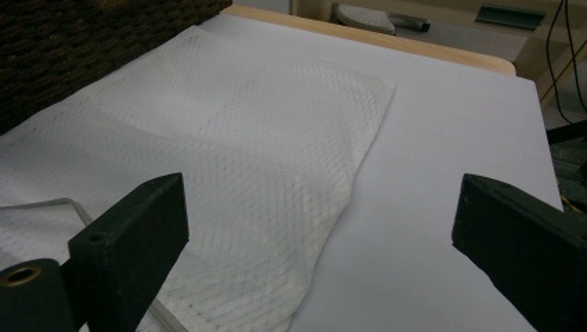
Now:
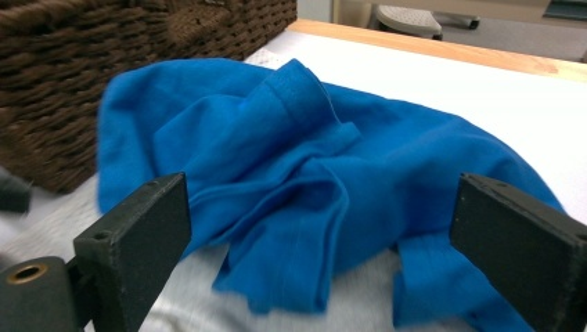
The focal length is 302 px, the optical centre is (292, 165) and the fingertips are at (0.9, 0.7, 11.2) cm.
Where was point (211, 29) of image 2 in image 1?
[140, 3]
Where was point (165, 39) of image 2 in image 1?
[92, 6]
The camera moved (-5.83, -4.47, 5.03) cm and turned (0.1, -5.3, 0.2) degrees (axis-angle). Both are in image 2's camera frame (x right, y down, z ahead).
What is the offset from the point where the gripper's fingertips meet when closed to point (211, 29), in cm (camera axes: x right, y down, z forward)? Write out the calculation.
Same point in image 1: (140, 3)
Lens distortion: small
With the camera's turn undone = (140, 3) rotated by (-0.1, 5.3, -0.2) degrees = (173, 11)
Shift in x = 173 − 211 = -38 px
Pixels from centre = 173 − 292 = -119 px
Depth = (focal length × move right − pixels from centre × move ahead) ÷ shift = (302 × (-5.83) − (-119) × 5.03) ÷ (-38) = (-1760.66 − (-598.57)) ÷ (-38) = -1162.09 ÷ (-38) = 30.6 cm
Right of the camera = (x − centre x) × depth ÷ focal length = (211 − 292) × 30.6 ÷ 302 = -8.2 cm
Down from the camera = (y − centre y) × depth ÷ focal length = (29 − 165) × 30.6 ÷ 302 = -13.8 cm
Offset = (right, down, depth) − fingertips = (-8.2, -13.8, 30.6) − (0.9, 0.7, 11.2) = (-9.1, -14.5, 19.4) cm
If I closed now, would that point be between the fingertips? no
